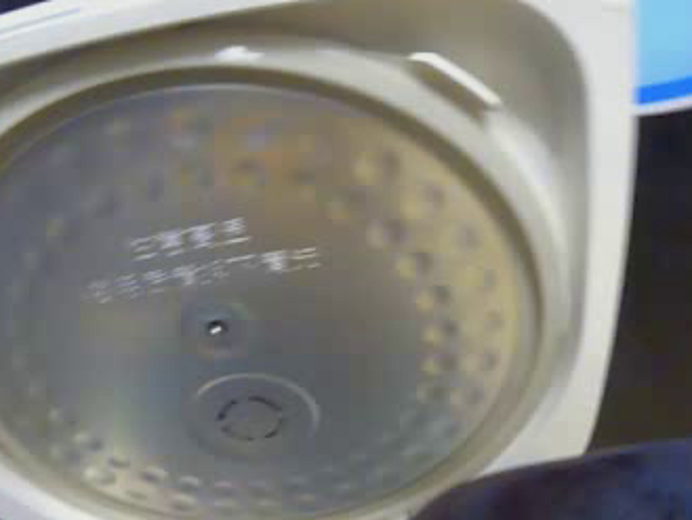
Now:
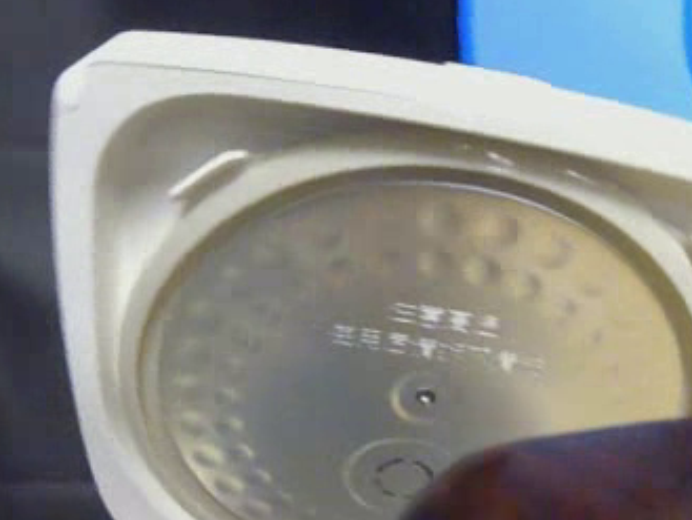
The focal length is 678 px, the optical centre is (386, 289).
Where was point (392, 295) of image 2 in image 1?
[123, 235]
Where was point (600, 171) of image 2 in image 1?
[267, 24]
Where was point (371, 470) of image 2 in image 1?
[214, 420]
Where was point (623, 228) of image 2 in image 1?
[321, 75]
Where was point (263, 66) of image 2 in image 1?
out of view
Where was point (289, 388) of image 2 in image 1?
[91, 361]
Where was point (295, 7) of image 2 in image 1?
out of view
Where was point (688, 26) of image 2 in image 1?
out of view
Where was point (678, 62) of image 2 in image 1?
out of view
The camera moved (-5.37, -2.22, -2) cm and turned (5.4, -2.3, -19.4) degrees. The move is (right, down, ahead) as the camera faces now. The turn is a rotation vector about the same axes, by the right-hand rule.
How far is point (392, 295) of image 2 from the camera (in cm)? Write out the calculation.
Match in image 1: (123, 235)
Lens distortion: too large to triangulate
Estimated depth ≈ 18.5 cm
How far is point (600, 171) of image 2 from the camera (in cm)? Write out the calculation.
Match in image 1: (267, 24)
Lens distortion: too large to triangulate
Estimated depth ≈ 16.1 cm
